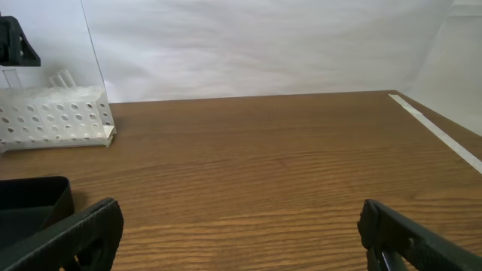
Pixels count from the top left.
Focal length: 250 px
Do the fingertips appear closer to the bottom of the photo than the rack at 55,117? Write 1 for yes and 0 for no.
1
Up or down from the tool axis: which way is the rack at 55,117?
down
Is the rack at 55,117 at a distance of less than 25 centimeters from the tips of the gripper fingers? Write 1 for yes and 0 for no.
0
